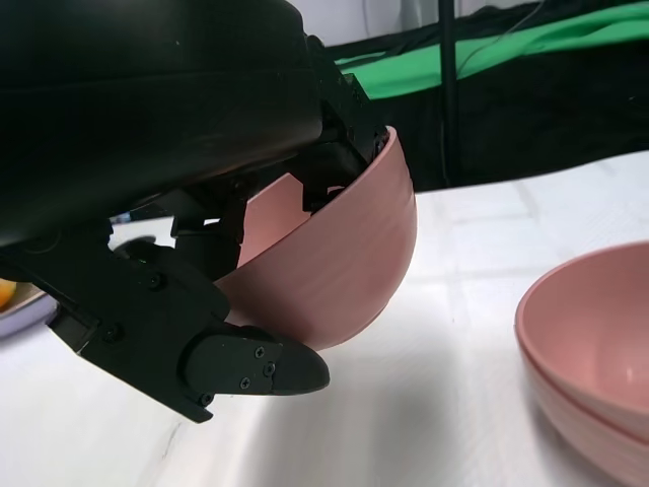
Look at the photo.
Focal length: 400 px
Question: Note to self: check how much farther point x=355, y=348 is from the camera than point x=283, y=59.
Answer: Approximately 7.2 in

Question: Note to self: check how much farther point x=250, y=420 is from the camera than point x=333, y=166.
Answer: Approximately 4.2 in

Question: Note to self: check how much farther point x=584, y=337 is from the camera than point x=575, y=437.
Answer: Approximately 2.0 in

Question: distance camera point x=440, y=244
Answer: Approximately 14.5 in

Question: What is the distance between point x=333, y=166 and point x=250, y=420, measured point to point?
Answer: Approximately 6.9 in

